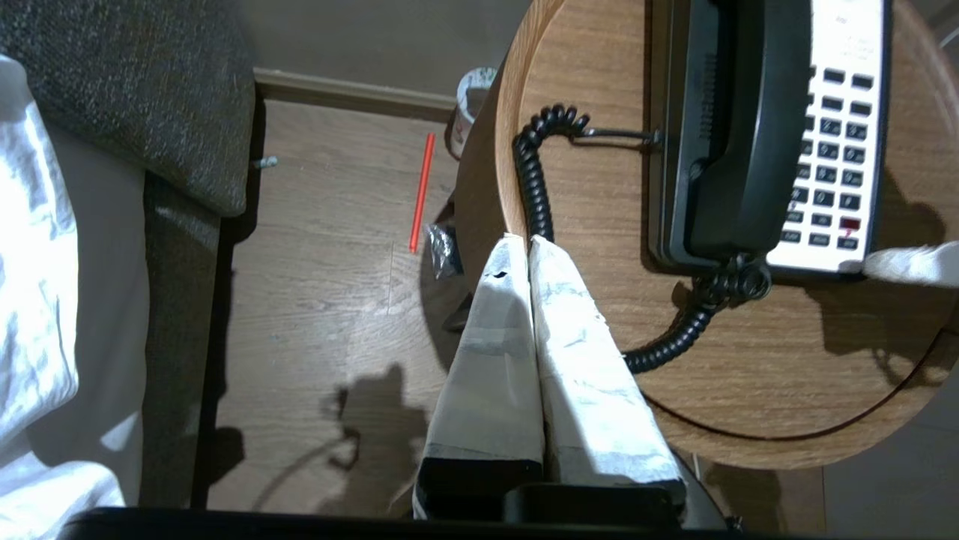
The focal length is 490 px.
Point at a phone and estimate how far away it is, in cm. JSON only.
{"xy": [770, 66], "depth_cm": 27.0}
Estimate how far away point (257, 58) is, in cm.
76.7
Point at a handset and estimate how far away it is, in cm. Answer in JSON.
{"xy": [740, 193], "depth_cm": 27.7}
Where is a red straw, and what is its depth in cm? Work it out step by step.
Position in the image: (431, 137)
Endpoints: (411, 252), (431, 133)
Size in pixels = sqrt((431 - 411)^2 + (252 - 133)^2) = 121 px
Actual size: about 23.8 cm
Distance from the camera = focal length * actual size / size in pixels = 490 * 23.8 / 121 = 96.4 cm
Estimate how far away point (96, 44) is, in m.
0.325
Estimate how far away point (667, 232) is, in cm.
30.9
